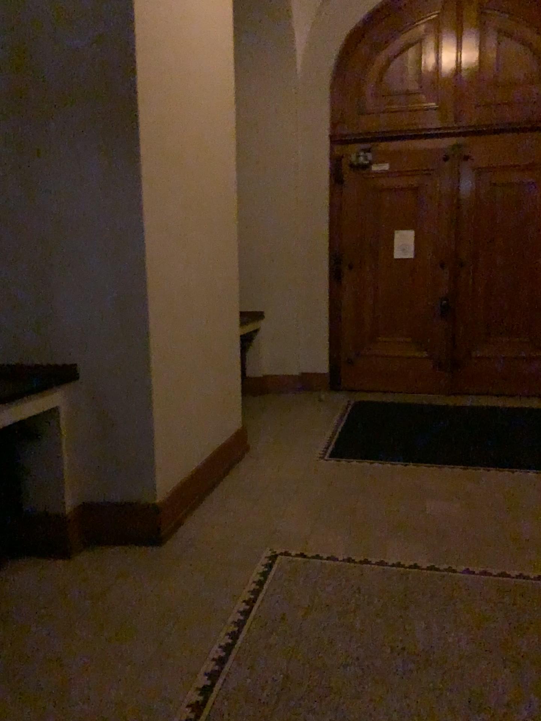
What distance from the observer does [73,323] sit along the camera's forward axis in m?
3.06

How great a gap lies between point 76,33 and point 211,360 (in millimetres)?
1973

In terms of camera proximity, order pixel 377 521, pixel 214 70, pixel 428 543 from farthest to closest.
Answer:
1. pixel 214 70
2. pixel 377 521
3. pixel 428 543

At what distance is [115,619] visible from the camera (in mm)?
2422

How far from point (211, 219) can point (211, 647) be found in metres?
2.53

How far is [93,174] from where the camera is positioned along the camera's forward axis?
2945 millimetres

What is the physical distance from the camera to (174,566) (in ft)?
9.41

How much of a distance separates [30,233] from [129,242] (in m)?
0.51

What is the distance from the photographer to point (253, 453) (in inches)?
181

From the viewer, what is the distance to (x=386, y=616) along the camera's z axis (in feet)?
7.95

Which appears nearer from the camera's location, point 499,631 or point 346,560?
point 499,631

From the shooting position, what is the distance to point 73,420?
9.98 ft

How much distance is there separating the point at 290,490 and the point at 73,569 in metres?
1.48

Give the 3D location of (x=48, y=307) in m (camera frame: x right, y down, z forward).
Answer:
(-1.13, -0.23, 3.06)

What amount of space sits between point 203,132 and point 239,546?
243cm

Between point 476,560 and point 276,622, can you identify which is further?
point 476,560

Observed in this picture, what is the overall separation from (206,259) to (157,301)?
786 millimetres

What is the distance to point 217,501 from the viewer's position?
369cm

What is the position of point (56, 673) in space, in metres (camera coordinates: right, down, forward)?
(-0.75, 1.13, 2.11)

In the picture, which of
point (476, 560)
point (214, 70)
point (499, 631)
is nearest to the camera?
point (499, 631)

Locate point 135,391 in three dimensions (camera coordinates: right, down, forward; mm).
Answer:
(-691, 201, 3088)

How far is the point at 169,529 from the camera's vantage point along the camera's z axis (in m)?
3.27

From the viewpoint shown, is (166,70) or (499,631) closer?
(499,631)
